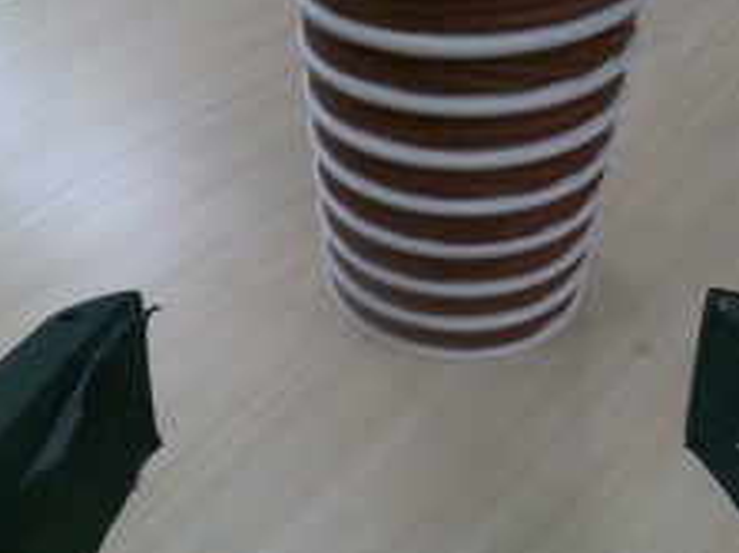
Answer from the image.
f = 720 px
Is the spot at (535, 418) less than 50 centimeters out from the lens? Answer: yes
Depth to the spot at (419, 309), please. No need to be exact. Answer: 21 centimeters
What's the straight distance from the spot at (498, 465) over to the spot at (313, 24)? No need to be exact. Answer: 13 centimeters
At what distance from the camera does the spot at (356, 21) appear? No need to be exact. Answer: 16 centimeters
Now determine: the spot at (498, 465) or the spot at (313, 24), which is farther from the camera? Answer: the spot at (498, 465)
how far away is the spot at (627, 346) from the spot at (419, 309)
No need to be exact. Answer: 7 centimeters
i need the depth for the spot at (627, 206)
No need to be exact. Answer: 27 centimeters
